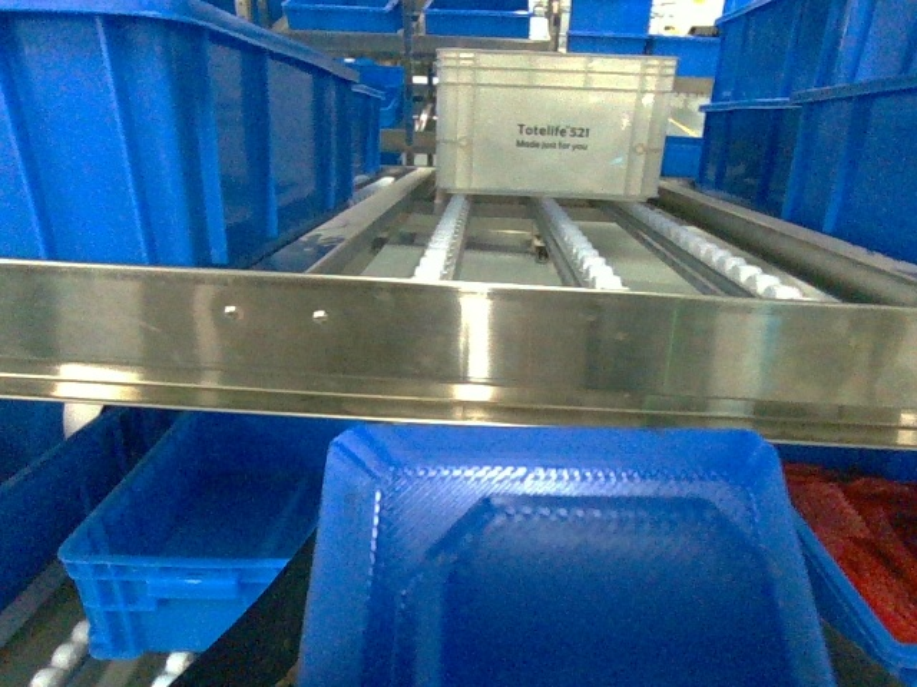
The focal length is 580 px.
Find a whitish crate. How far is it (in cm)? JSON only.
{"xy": [533, 122], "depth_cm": 93.0}
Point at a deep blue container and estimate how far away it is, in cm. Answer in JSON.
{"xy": [502, 557], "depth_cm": 7.0}
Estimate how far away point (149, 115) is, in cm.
32.9
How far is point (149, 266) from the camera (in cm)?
34.2
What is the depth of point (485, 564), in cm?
6.9
